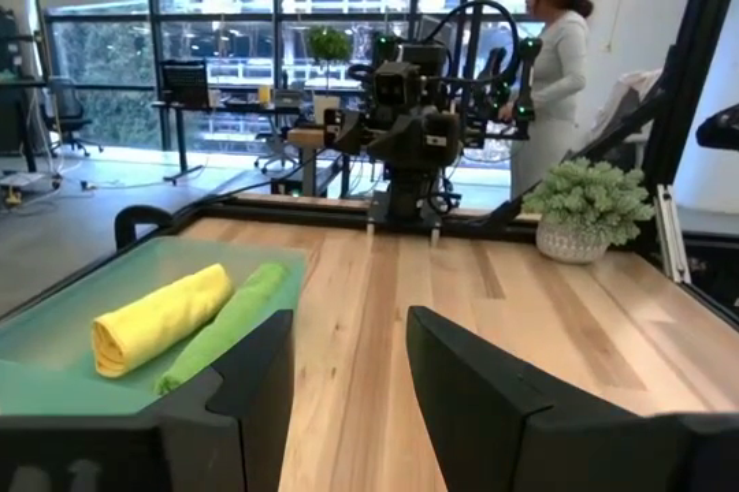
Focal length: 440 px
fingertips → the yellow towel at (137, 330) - 315 mm
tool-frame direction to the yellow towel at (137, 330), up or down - down
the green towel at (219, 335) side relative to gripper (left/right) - left
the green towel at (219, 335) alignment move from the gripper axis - left 81 mm / down 130 mm
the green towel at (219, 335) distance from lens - 355 mm
